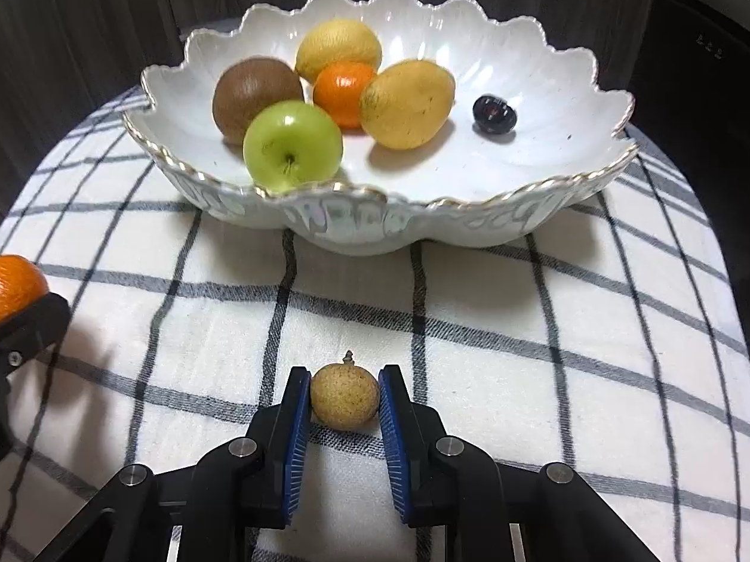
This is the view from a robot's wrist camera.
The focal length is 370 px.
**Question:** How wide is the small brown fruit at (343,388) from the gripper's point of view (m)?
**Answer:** 0.022 m

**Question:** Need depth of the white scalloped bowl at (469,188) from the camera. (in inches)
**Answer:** 7.2 in

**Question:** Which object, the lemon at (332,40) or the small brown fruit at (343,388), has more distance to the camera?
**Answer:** the lemon

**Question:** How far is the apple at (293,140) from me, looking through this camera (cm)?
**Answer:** 15.6 cm

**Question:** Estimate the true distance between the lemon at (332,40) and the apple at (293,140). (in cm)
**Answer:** 11.4 cm

